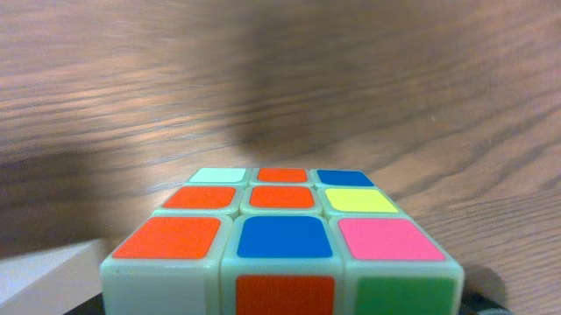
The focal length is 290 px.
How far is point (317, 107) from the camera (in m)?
0.18
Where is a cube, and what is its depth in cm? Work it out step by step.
Position in the image: (281, 267)
Edge pixels: (222, 265), (342, 265)
Apparent span = 342 - 222 = 120 px
Real span: about 2.2 cm
Depth = focal length * real span / apparent span = 290 * 2.2 / 120 = 5.3 cm
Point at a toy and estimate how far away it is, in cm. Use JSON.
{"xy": [322, 252], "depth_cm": 5.5}
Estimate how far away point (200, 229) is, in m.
0.06
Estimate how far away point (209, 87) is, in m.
0.17
